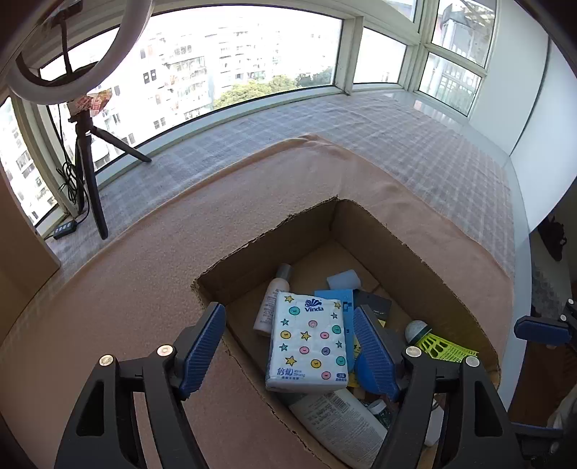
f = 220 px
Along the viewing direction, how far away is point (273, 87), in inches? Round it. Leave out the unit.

21

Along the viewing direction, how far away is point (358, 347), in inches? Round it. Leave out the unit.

7

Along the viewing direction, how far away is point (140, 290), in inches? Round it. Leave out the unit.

8

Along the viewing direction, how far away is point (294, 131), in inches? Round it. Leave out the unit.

17

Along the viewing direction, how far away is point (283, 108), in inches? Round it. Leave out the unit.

21

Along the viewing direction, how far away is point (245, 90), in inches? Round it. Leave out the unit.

19

